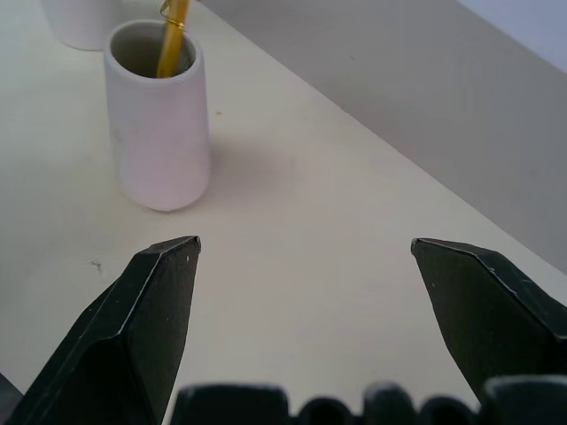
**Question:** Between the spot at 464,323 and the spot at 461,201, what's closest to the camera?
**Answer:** the spot at 464,323

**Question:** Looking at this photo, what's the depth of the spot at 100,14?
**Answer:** 332 millimetres

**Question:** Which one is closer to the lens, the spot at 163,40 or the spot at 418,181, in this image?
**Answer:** the spot at 163,40

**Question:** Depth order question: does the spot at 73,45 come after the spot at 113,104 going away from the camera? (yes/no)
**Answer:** yes

